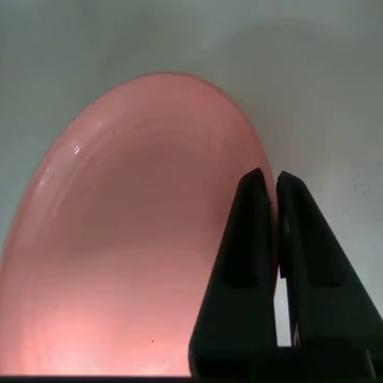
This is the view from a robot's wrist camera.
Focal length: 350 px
Query: What is the true 3D distance from point (182,282) to the plate @ (121,234)?
Result: About 4.2 cm.
Query: Say the depth of point (26,311).
Result: About 18.4 cm.
Query: Range to the plate @ (121,234)?
Result: About 17.3 cm.
Query: nearer the camera? point (328,296) or point (122,183)
Result: Point (328,296).
